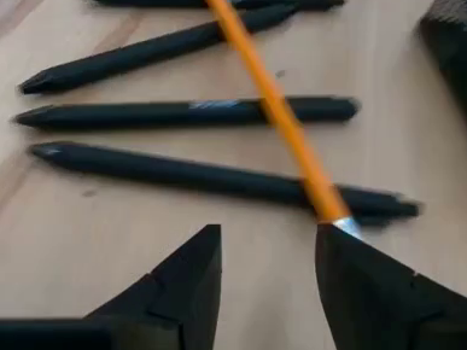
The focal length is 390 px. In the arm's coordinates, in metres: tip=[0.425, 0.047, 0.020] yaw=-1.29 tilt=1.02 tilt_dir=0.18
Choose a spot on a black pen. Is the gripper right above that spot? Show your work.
Black pen: at (121, 60)
Spot straight below the gripper: (249, 274)
Error right in the image ≈ -0.055 m
Error up in the image ≈ 0.086 m
Image right, in the arm's axes = (cos(yaw), sin(yaw)) = (cos(-1.29), sin(-1.29)) = (0.277, -0.961)
Image up, in the arm's axes = (-sin(yaw), cos(yaw)) = (0.961, 0.277)
Move = error right × image right + error up × image up = -0.055 × (0.277, -0.961) + 0.086 × (0.961, 0.277) = (0.067, 0.077) m
Goal = tip + move = (0.425, 0.047) + (0.067, 0.077) = (0.492, 0.124) m
Distance to move = √(0.067² + 0.077²) = 0.102 m
Lined up (within 0.02 m)? 0.102 ≥ 0.02, so no
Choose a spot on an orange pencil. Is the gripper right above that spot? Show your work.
Orange pencil: at (325, 197)
Spot straight below the gripper: (249, 274)
Error right in the image ≈ 0.023 m
Error up in the image ≈ 0.022 m
Image right, in the arm's axes = (cos(yaw), sin(yaw)) = (cos(-1.29), sin(-1.29)) = (0.277, -0.961)
Image up, in the arm's axes = (-sin(yaw), cos(yaw)) = (0.961, 0.277)
Move = error right × image right + error up × image up = 0.023 × (0.277, -0.961) + 0.022 × (0.961, 0.277) = (0.028, -0.016) m
Goal = tip + move = (0.425, 0.047) + (0.028, -0.016) = (0.453, 0.031) m
Distance to move = √(0.028² + (-0.016)²) = 0.032 m
Lined up (within 0.02 m)? 0.032 ≥ 0.02, so no
